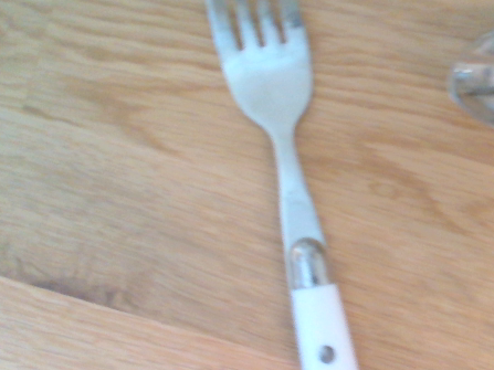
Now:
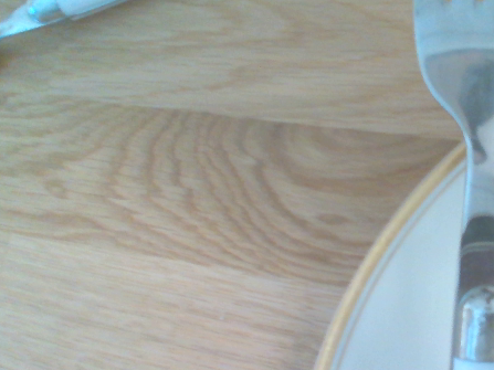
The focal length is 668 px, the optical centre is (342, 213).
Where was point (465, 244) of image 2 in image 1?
moved
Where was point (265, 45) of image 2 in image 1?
out of view
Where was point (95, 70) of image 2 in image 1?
out of view
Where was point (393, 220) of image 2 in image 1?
out of view
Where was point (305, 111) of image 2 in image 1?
out of view
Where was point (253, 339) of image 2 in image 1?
out of view
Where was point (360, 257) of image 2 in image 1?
out of view
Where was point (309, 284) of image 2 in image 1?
out of view
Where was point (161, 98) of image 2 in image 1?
out of view
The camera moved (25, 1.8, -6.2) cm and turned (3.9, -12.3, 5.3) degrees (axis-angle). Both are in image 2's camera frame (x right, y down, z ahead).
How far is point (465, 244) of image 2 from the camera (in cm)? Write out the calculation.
Same point in image 1: it moved, so can't triangulate
Depth ≈ 14.0 cm
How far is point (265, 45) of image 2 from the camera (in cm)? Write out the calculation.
Same point in image 1: out of view, so can't triangulate
Depth ≈ 22.7 cm
